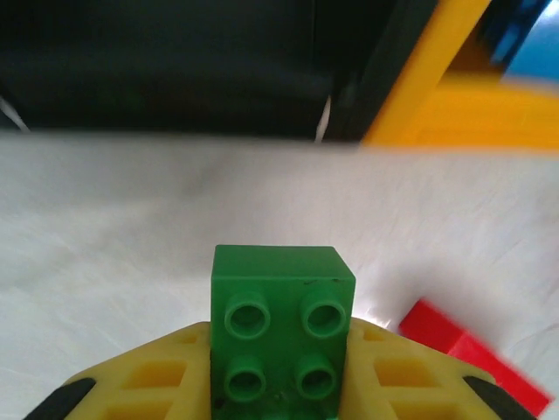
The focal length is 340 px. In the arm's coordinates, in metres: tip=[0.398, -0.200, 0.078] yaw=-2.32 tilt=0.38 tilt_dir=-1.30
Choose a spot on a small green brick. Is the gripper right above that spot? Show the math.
Small green brick: pixel (281, 337)
Spot straight below the gripper: (277, 341)
Error right in the picture ≈ -0.003 m
Error up in the picture ≈ 0.009 m
Picture right, in the arm's axes = (cos(yaw), sin(yaw)) = (cos(-2.32), sin(-2.32)) = (-0.681, -0.732)
Picture up, in the arm's axes = (-sin(yaw), cos(yaw)) = (0.732, -0.681)
Move = error right · picture right + error up · picture up = -0.003 · (-0.681, -0.732) + 0.009 · (0.732, -0.681) = (0.009, -0.004) m
Goal = tip + move = (0.398, -0.200) + (0.009, -0.004) = (0.407, -0.204) m
Distance to move = √(0.009² + (-0.004)²) = 0.010 m
Lined up (within 0.02 m)? 0.010 < 0.02, so yes
